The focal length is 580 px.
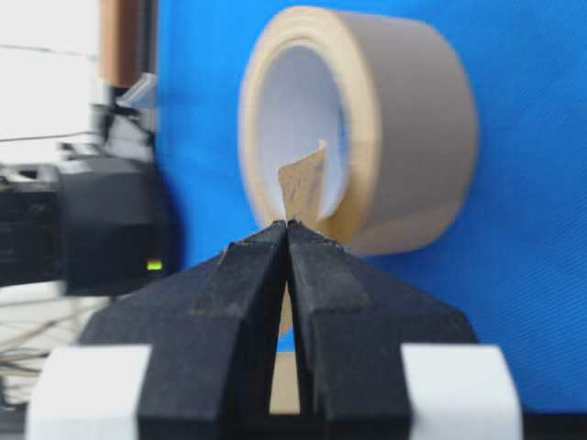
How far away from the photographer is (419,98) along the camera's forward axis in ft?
0.690

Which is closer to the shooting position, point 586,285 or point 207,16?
point 586,285

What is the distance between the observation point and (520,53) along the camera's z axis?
0.659 ft

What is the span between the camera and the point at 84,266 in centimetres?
51.4

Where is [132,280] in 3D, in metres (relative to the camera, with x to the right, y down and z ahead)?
(-0.140, 0.060, 0.541)

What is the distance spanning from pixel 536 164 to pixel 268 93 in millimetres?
127

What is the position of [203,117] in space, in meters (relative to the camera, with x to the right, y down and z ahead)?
(-0.062, -0.076, 0.452)

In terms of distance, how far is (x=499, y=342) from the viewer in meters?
0.217

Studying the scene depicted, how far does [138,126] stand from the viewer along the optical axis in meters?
0.561

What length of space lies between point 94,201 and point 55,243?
5.2 centimetres

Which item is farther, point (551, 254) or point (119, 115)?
point (119, 115)

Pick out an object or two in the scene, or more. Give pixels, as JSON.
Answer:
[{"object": "tape", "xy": [303, 183]}, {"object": "roll", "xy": [385, 128]}]

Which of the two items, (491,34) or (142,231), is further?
(142,231)

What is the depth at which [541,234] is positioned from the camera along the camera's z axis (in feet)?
0.653

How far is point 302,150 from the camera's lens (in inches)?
11.05

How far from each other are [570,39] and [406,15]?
8.0cm

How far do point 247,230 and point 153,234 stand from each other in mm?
158

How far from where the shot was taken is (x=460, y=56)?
22.4cm
